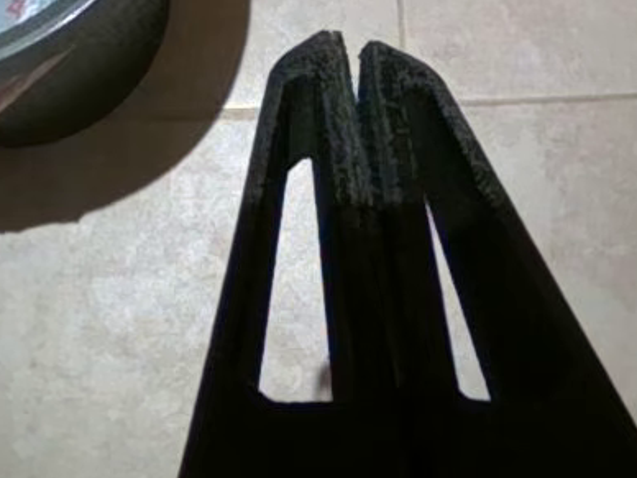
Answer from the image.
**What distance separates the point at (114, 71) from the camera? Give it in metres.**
approx. 0.611 metres

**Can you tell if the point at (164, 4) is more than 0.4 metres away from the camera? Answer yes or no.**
yes

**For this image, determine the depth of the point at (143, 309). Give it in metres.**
approx. 0.659 metres

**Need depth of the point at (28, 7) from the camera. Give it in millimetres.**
approx. 401 millimetres

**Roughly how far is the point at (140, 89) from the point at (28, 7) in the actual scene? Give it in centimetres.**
approx. 26.5 centimetres

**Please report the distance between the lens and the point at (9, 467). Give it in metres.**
approx. 0.649 metres

